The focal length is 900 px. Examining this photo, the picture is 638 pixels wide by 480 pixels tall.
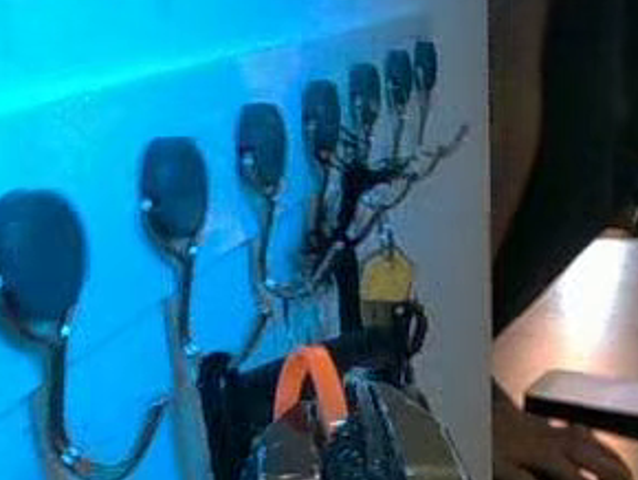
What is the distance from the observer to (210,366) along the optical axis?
16.4 centimetres

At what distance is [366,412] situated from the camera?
9.6 centimetres

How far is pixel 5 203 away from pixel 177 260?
0.047m

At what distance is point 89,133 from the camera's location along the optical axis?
137 millimetres

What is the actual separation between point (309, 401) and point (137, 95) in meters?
0.073

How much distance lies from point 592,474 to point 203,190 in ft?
1.876

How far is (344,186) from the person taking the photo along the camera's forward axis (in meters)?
0.244

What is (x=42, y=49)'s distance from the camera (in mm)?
131

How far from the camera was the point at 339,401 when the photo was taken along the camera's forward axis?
101 millimetres

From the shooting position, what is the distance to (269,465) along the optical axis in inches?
3.40

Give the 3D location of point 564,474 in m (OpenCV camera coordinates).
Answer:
(0.175, 0.169, 0.647)

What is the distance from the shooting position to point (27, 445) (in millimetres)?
124

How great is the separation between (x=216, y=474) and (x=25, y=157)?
7.5 cm

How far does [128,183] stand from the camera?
0.147 meters

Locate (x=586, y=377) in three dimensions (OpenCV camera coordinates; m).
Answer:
(0.245, 0.128, 0.841)

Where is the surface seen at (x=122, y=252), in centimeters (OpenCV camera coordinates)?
(-3.2, 0.2, 14.3)
